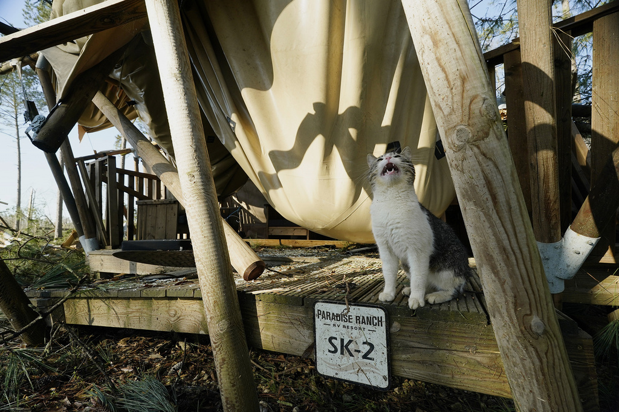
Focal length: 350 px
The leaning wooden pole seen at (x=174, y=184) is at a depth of 1.97 meters.
